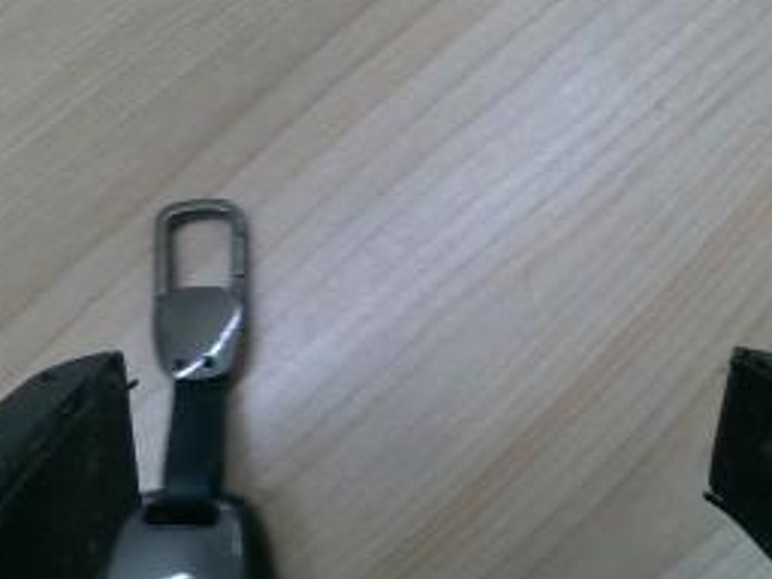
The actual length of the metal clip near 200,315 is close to 4 centimetres.
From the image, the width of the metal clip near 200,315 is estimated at 2 centimetres.
